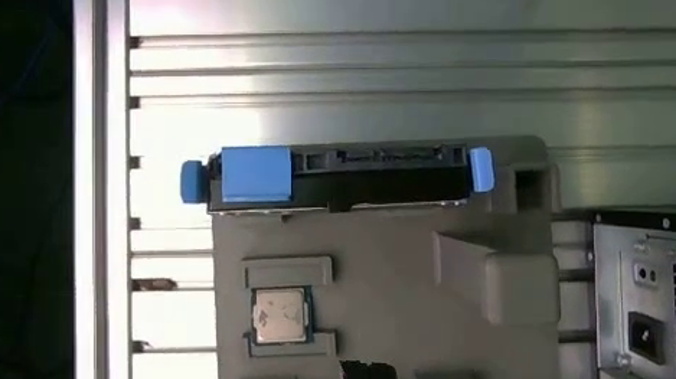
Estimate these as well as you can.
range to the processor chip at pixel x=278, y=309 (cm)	35.4
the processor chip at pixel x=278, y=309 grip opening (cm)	3.5
